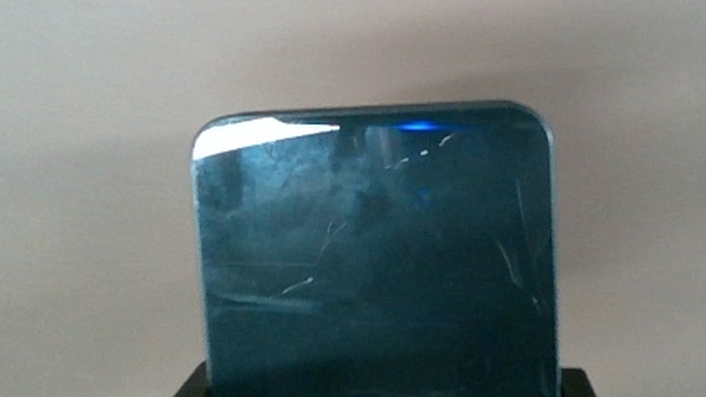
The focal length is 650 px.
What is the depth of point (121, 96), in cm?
24.2
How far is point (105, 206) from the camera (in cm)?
25.1
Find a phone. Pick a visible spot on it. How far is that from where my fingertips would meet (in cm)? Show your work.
Where the fingertips would meet: pixel (398, 391), depth: about 16.4 cm
Phone: pixel (375, 239), depth: about 13.3 cm
Forward = object depth - fingertip depth = 13.3 - 16.4 = -3.1 cm
Right of the fingertips: about -0.3 cm
Down from the fingertips: about -4.2 cm
Total distance = sqrt(forward^2 + right^2 + down^2) = sqrt((-3.1)^2 + (-0.3)^2 + (-4.2)^2) = 5.2 cm
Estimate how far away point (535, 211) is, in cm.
13.3
